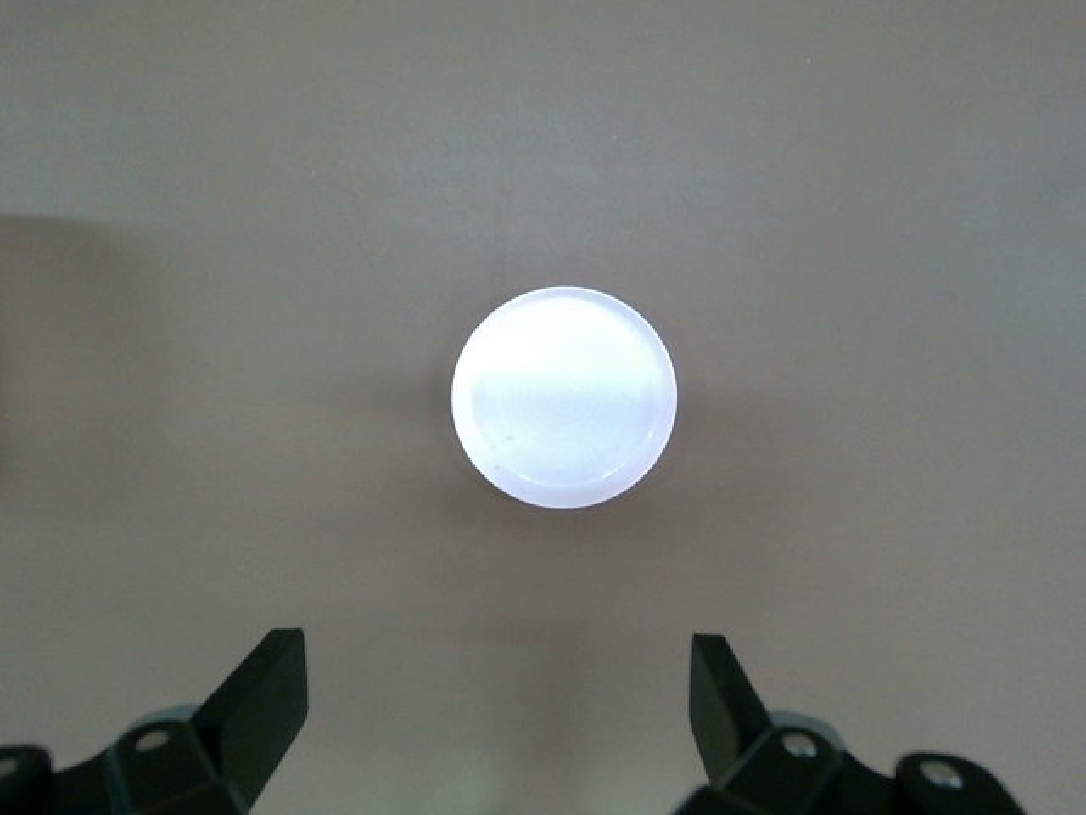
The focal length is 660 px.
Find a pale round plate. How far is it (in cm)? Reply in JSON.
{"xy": [564, 381], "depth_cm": 55.4}
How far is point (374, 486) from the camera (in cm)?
57.5
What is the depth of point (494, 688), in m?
0.611
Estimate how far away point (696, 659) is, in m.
0.140
